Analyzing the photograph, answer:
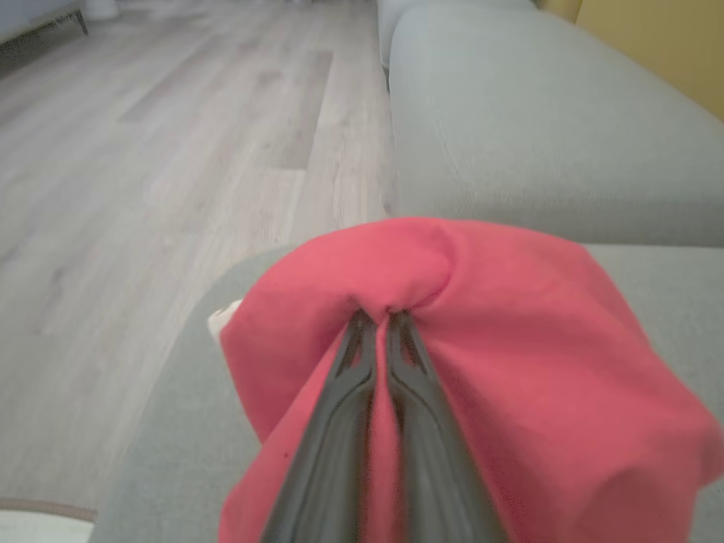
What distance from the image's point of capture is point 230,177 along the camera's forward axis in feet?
3.61

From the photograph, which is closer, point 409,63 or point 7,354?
point 7,354

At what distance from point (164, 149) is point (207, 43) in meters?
1.23

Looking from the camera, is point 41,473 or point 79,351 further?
point 79,351

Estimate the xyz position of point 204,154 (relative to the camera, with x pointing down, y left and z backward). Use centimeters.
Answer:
(-37.2, 49.6, -120.0)

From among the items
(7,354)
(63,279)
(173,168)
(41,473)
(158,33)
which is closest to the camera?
(41,473)

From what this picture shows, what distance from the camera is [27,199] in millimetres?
1029

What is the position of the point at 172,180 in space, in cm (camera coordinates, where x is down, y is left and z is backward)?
(-26.2, 54.6, -109.2)

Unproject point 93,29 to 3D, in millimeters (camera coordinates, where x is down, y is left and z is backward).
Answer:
(-1496, 1659, -2317)

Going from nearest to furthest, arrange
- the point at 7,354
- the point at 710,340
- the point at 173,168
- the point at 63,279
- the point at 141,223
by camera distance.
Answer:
the point at 710,340
the point at 7,354
the point at 63,279
the point at 141,223
the point at 173,168

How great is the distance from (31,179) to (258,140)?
0.67 meters

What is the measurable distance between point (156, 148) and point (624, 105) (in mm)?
1275

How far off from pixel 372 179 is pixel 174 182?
570 millimetres

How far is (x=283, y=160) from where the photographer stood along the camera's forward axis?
1.17 m

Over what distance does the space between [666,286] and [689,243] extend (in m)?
0.26

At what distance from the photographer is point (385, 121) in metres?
1.38

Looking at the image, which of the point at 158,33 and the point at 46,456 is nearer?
the point at 46,456

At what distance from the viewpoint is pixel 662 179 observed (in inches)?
18.27

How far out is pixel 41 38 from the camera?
7.220 ft

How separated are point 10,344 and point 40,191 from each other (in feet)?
1.84

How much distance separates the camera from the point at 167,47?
6.669 feet

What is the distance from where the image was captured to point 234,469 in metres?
0.21

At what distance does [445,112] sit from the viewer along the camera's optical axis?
2.003 ft
